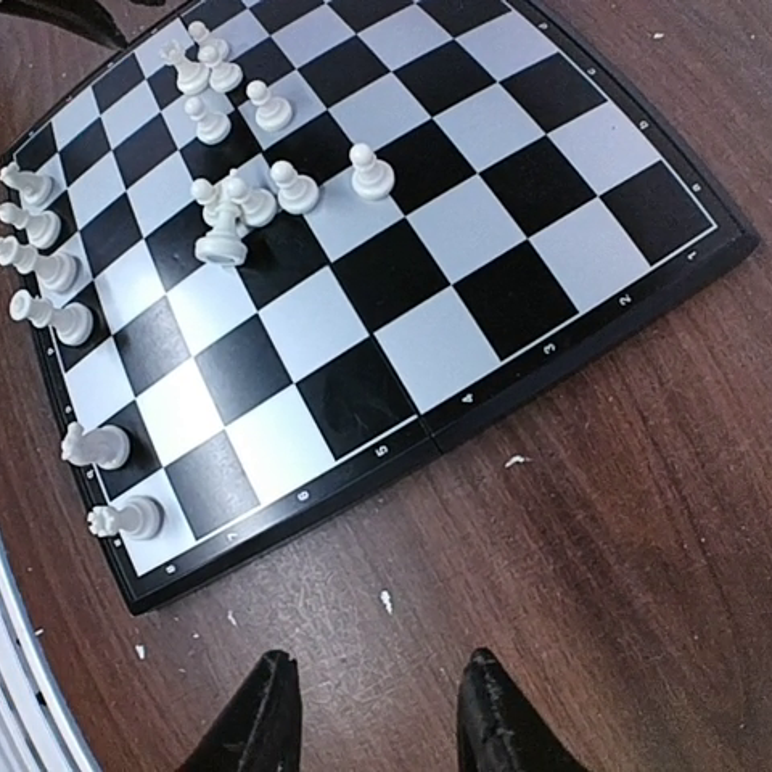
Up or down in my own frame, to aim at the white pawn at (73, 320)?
Up
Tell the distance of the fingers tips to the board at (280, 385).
11.9 centimetres
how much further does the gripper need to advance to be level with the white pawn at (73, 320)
14.1 centimetres
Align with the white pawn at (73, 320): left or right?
Left
